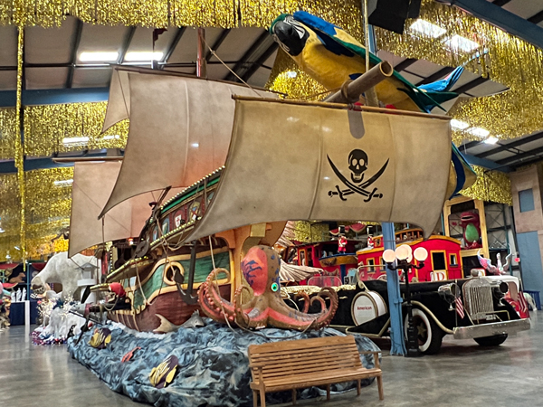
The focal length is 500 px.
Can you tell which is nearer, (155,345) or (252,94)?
(155,345)

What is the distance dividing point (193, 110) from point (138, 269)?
3.15 meters

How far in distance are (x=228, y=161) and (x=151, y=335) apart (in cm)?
313

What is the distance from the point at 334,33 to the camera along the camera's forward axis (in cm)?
546

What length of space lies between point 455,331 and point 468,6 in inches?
199

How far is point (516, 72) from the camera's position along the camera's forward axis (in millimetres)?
9164

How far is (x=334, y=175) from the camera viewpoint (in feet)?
16.9

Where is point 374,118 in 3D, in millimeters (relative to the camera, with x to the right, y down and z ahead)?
(1084, -893, 5285)

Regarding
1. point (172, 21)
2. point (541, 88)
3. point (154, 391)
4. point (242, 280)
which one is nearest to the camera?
point (154, 391)

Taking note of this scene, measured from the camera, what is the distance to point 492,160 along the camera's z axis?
19938mm

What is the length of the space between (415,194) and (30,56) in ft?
28.3

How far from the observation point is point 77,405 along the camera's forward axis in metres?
5.38

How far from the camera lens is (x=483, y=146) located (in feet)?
61.0

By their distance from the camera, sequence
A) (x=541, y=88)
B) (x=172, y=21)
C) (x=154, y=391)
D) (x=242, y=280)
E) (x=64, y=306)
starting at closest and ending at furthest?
(x=154, y=391), (x=242, y=280), (x=172, y=21), (x=541, y=88), (x=64, y=306)

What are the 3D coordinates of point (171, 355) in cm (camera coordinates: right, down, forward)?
(-107, 163, 534)

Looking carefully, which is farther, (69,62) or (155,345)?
(69,62)

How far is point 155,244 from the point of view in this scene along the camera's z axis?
7242 mm

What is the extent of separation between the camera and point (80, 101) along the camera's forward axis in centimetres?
1202

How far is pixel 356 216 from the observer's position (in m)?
5.18

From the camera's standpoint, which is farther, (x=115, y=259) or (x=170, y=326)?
(x=115, y=259)

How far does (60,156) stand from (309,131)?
1415 cm

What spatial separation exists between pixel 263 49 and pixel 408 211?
24.0 feet

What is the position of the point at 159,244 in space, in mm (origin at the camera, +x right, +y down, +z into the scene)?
(-1577, 581, 7070)
